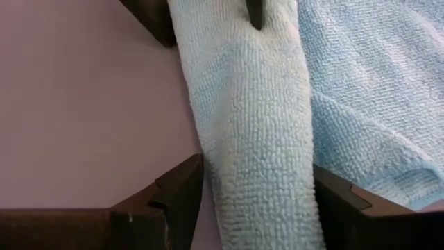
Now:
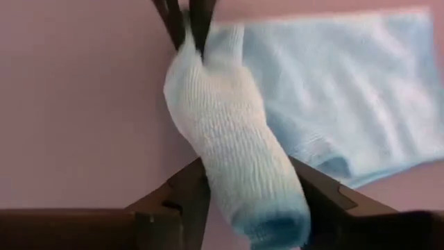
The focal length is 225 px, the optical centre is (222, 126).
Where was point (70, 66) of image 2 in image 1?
[66, 68]
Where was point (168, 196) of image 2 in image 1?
on the gripper
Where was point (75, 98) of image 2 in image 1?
[71, 105]
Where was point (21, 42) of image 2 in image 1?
[14, 46]
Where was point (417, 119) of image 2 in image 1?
out of view
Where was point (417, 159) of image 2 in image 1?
out of view
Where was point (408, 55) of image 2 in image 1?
out of view
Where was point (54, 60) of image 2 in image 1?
[48, 62]
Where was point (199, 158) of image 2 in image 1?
on the gripper
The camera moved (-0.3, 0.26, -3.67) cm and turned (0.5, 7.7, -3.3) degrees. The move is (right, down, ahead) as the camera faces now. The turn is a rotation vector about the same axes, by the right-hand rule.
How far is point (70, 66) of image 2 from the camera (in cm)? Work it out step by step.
Match in image 1: (66, 68)
Lens distortion: small
Corrected for the turn = (66, 68) rotated by (-0.5, -7.7, 3.3) degrees = (21, 53)
Disparity in x = 21 - 70 = -49 px
Pixels from centre = 21 - 222 = -201 px
Depth = (focal length * move right - pixels from centre * move ahead) / disparity = (225 * (-0.3) - (-201) * (-3.67)) / (-49) = (-67.5 - 737.67) / (-49) = -805.17 / (-49) = 16.4 cm
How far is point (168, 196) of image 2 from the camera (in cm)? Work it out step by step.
Match in image 1: it moves with the camera, so can't triangulate
Estimated depth: about 6.4 cm
